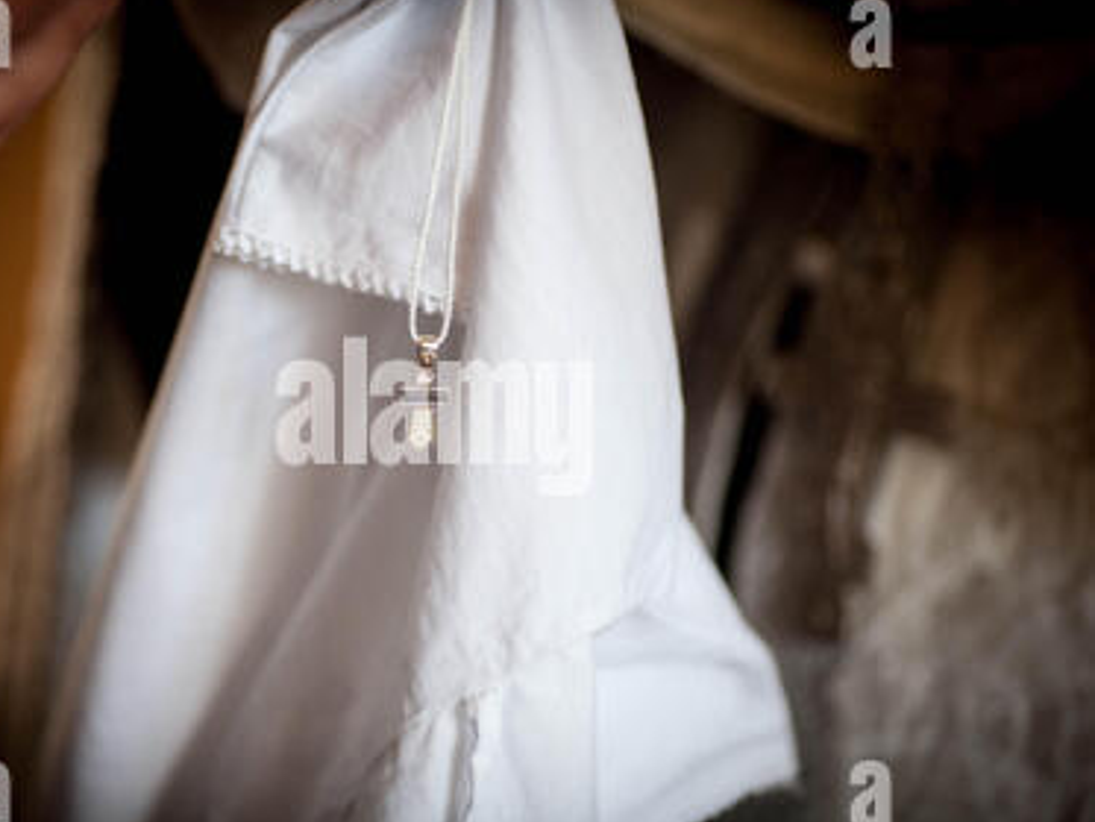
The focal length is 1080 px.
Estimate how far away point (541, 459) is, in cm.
29.7
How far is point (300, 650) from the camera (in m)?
0.353
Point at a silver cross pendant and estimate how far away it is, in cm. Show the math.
Position in the image: (424, 397)
Opposite edges: (421, 447), (427, 339)
Span in the image = sqrt((427 - 421)^2 + (447 - 339)^2) = 108 px
Actual span: about 2.9 cm
Distance from the camera = focal length * actual span / span in the image = 1080 * 2.9 / 108 = 29.0 cm
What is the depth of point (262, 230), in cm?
29.5
